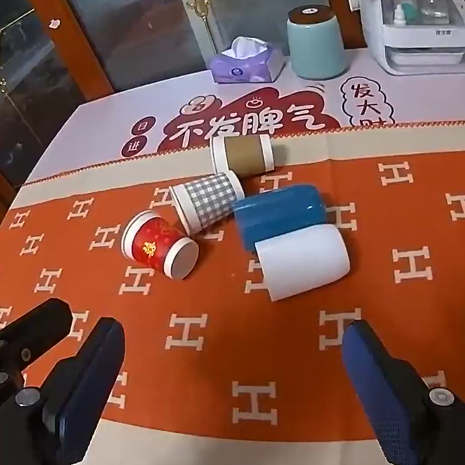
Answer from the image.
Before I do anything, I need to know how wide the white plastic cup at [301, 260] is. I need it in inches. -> The white plastic cup at [301, 260]: about 2.5 inches.
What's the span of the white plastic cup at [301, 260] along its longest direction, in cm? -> I'd say 9.2 centimeters.
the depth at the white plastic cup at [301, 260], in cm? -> I'd estimate 36.3 centimeters.
